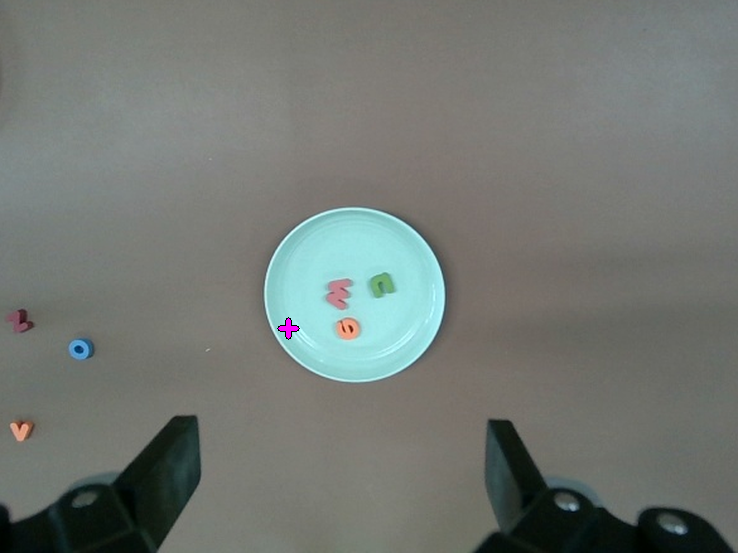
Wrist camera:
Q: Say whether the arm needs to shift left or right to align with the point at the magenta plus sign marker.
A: left
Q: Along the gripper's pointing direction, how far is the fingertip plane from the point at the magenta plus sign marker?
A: approx. 15.2 in
